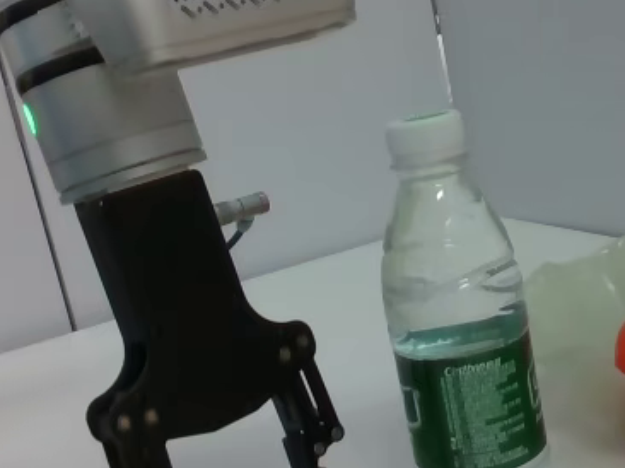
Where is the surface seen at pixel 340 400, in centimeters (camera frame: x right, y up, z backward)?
(1.7, -10.1, -62.4)

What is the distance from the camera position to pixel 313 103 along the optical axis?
3.187 feet

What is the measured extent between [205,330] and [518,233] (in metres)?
0.603

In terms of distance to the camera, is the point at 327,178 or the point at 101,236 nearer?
the point at 101,236

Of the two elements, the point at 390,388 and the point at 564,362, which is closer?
the point at 564,362

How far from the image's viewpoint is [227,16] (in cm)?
33.0

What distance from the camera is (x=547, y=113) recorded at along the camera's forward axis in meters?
0.889

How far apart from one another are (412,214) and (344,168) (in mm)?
575

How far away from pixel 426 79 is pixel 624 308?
470 millimetres

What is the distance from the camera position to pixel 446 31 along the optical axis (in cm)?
99.8

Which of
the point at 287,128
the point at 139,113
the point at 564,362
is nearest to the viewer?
the point at 139,113

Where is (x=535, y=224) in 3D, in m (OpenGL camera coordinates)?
(0.207, 0.009, -0.947)

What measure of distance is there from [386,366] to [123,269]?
1.088 feet

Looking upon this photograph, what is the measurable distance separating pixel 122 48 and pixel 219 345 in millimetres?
112

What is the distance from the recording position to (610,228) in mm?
854

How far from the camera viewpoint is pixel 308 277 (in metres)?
0.930

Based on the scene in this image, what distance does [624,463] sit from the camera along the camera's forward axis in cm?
47.0

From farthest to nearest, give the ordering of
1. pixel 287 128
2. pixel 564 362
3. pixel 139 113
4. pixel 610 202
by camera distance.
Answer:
pixel 287 128 > pixel 610 202 > pixel 564 362 > pixel 139 113

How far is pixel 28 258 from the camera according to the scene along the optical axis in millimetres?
901

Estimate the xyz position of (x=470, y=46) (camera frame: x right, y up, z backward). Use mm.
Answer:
(149, 177, -970)

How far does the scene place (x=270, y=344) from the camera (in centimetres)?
39.3

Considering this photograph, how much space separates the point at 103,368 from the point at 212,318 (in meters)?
0.432

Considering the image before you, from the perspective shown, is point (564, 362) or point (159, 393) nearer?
point (159, 393)
